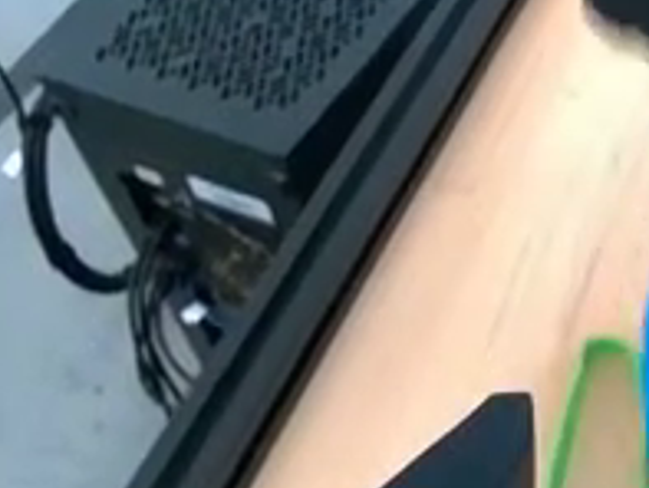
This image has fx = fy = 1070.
Quick one: the surface at (64, 192) nearer the lens than the surface at (416, 476)? True or false?

False

how far the surface at (466, 169) from the surface at (456, 21)
Measure in centimetres. Number only.

5.9

what's the real distance the surface at (64, 192) to the surface at (416, 476)
Measure in centimetres. Number only.

160.5

What distance separates the surface at (637, 384) from the camera in centimetres? Number only.

27.5

Which would the camera see as farther away: the surface at (466, 169) or the surface at (93, 427)?

surface at (93, 427)

